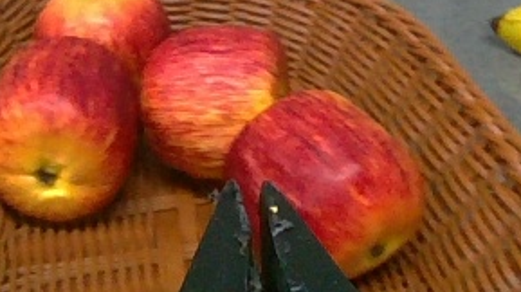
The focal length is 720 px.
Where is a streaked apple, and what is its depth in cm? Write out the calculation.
Position in the image: (345, 172)
Opposite edges: (249, 122), (399, 247)
Span in pixels = √((399 - 249)² + (247 - 122)²) = 195 px
Real span ≈ 6.9 cm
Depth = focal length × real span / span in pixels = 720 × 6.9 / 195 = 25.5 cm
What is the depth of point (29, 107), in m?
0.276
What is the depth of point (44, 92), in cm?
27.9
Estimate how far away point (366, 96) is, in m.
0.362
